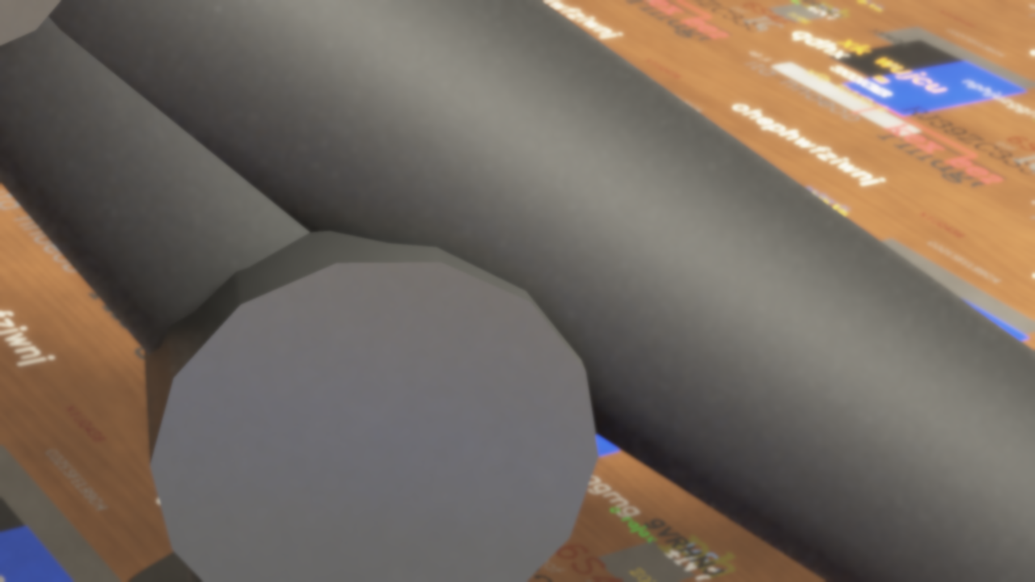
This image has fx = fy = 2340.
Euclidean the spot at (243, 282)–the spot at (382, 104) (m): 0.055
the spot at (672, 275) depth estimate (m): 0.561
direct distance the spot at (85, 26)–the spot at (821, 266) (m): 0.189
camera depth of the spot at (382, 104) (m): 0.534
